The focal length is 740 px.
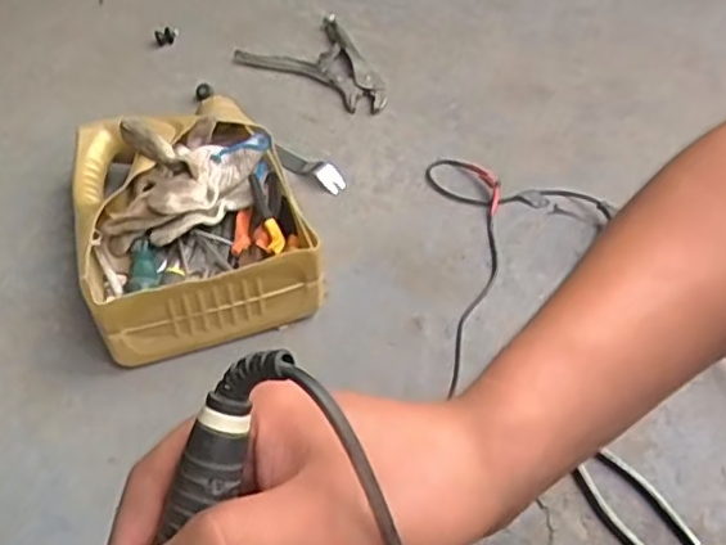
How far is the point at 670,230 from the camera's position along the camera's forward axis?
0.288 m

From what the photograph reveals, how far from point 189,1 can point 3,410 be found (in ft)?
2.337

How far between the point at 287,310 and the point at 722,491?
1.329 feet

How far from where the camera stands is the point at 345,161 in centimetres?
87.9

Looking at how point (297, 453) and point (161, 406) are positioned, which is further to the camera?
point (161, 406)

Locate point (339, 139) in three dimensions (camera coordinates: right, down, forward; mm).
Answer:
(-28, -161, 901)

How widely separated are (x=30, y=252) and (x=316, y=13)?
0.563m

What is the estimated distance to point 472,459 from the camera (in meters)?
0.233

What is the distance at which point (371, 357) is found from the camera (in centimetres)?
70.1

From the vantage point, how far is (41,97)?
947mm

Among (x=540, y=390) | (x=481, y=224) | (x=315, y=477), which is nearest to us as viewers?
(x=315, y=477)

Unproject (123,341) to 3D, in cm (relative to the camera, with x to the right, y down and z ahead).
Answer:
(-20.8, 6.0, 64.7)

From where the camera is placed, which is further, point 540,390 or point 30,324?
point 30,324

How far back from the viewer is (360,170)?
0.869 m

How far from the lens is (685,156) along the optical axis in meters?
0.314

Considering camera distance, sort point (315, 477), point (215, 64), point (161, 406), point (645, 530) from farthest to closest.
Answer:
point (215, 64)
point (161, 406)
point (645, 530)
point (315, 477)

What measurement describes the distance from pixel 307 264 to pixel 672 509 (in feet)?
1.203

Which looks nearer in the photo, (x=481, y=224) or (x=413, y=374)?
(x=413, y=374)

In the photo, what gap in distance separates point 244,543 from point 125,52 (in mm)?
947

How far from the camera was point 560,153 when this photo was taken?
90.6 centimetres

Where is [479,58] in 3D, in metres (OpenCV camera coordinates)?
(0.166, -0.304, 1.057)

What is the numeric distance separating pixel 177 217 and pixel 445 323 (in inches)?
11.12

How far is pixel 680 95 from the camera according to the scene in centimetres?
100.4
